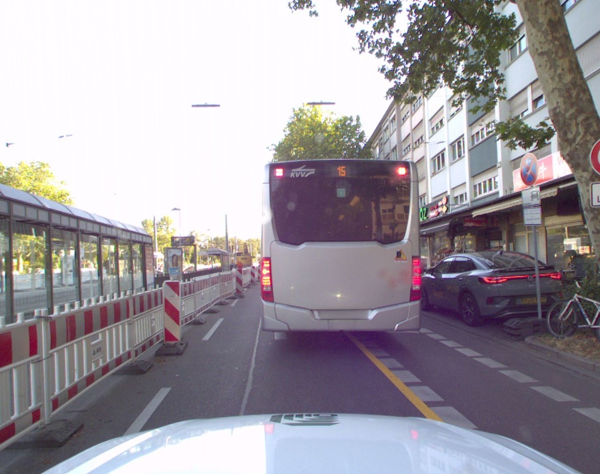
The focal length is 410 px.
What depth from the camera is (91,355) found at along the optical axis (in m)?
4.49

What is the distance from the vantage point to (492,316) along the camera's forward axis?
8363mm

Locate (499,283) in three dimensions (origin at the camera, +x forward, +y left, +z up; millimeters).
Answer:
(8302, -3999, -943)

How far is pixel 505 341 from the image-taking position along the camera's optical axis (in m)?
7.27

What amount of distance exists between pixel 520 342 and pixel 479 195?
16.8 meters

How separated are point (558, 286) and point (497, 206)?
939cm

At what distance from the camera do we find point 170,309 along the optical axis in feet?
23.1

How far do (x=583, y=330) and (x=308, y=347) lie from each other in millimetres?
4476

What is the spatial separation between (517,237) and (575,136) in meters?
14.7

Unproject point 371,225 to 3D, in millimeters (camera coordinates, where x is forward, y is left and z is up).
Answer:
(6399, -1103, 160)

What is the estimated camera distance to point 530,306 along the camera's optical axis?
8128 millimetres

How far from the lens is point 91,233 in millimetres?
11496

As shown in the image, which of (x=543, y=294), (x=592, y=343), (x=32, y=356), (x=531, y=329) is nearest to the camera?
(x=32, y=356)

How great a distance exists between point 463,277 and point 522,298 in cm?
133

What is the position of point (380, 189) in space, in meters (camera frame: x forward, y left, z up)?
(6.47, -1.24, 0.72)

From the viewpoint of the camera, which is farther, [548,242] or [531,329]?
[548,242]

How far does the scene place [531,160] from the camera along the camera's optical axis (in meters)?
7.36

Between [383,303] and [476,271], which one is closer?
[383,303]

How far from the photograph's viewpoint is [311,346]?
6290 millimetres

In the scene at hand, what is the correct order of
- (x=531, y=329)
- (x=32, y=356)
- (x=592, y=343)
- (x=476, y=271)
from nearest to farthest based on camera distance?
(x=32, y=356)
(x=592, y=343)
(x=531, y=329)
(x=476, y=271)

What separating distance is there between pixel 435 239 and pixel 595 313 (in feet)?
79.2

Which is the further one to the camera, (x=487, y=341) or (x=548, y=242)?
(x=548, y=242)

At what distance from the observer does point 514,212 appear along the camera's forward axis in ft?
62.6
